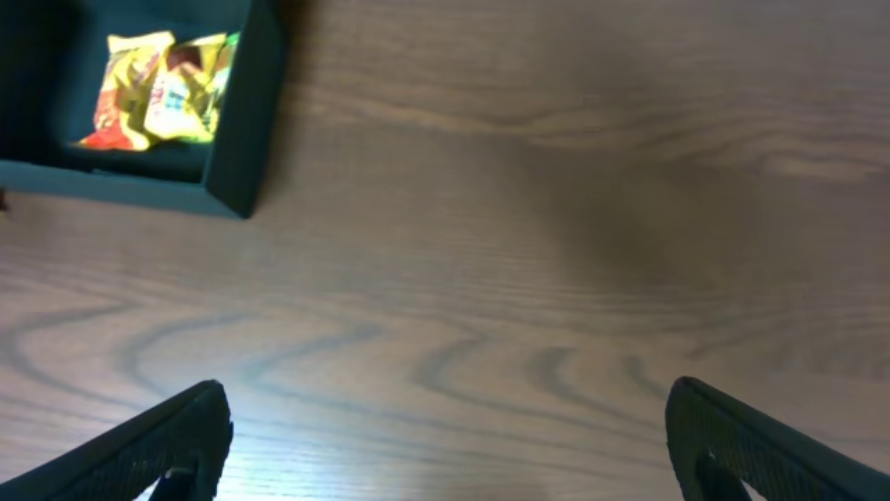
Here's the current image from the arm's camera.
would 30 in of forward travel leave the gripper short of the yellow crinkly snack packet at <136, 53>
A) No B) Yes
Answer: A) No
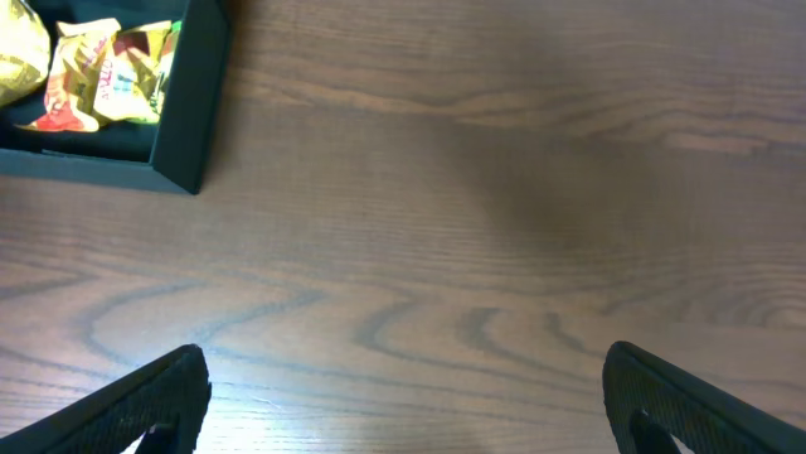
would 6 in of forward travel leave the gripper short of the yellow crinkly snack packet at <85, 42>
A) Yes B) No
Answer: A) Yes
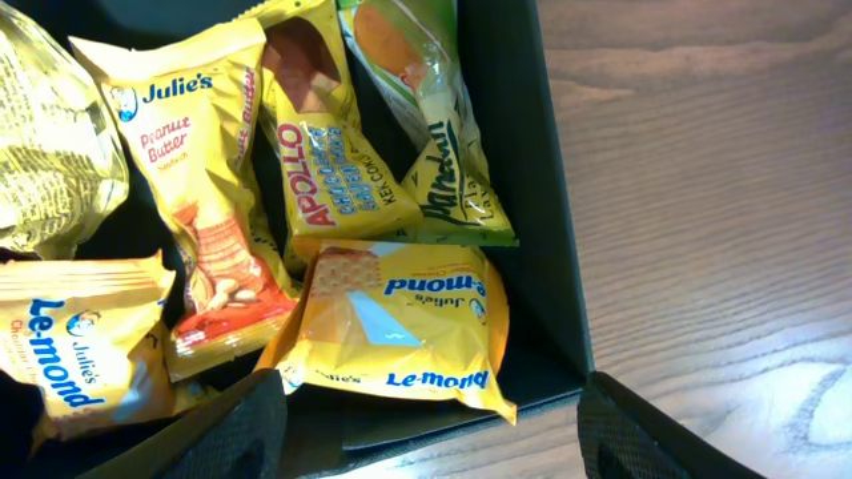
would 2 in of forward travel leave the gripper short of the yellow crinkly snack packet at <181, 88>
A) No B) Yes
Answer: B) Yes
